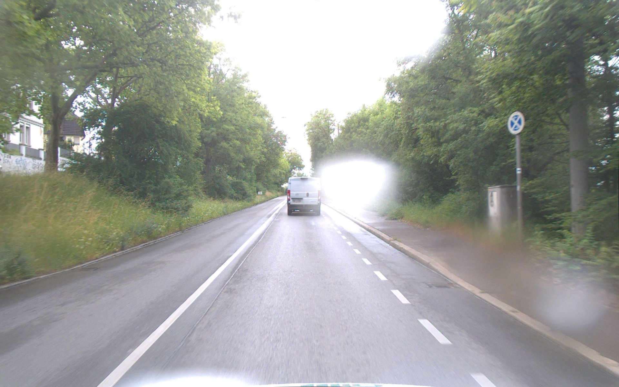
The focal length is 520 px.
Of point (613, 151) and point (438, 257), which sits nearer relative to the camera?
point (613, 151)

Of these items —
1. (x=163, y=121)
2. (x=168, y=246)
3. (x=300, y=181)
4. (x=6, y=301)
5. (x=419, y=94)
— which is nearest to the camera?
(x=6, y=301)

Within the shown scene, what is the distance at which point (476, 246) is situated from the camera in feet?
43.7

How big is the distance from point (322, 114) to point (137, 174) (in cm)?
5292

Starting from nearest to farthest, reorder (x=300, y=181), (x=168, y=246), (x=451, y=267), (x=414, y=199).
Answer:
(x=451, y=267)
(x=168, y=246)
(x=414, y=199)
(x=300, y=181)

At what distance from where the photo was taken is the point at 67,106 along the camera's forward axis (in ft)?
77.5

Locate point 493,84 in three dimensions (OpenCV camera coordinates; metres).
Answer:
(3.99, -2.26, 11.62)

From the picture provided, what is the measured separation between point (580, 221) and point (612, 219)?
0.51 meters

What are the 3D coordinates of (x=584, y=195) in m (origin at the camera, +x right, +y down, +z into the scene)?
(5.69, 0.10, 10.95)

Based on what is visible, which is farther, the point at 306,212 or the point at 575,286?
the point at 306,212

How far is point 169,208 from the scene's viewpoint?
23433mm

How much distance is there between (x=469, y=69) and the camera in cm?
1785

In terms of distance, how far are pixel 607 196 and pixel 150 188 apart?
64.6 ft

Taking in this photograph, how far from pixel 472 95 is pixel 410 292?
949 centimetres

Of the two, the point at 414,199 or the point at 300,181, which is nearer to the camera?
the point at 414,199

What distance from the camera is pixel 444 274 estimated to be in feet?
32.9

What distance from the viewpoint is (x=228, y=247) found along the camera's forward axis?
15.0m

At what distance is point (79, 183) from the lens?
69.2ft

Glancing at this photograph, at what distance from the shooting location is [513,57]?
1148 centimetres

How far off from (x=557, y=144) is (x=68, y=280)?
42.0 feet

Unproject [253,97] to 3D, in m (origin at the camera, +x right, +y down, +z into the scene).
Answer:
(-7.04, -10.14, 59.73)

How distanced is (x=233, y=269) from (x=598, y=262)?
6.44m

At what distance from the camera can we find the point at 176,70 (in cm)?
2380
